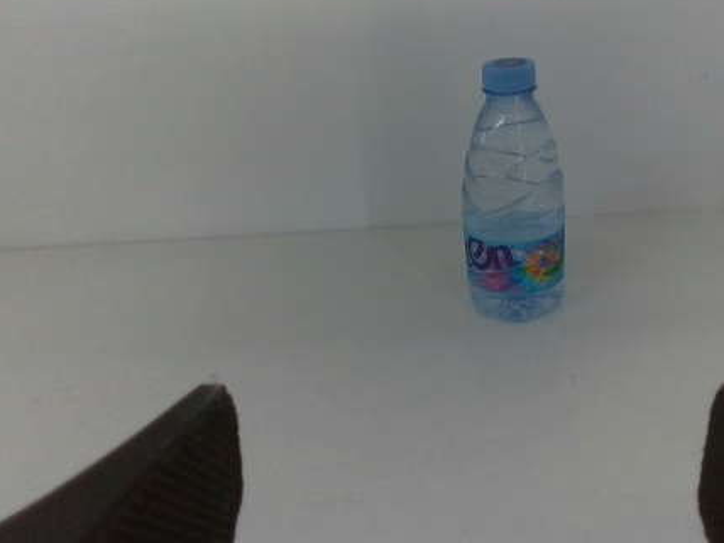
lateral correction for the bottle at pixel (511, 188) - Right
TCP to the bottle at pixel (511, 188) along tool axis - 0.347 meters
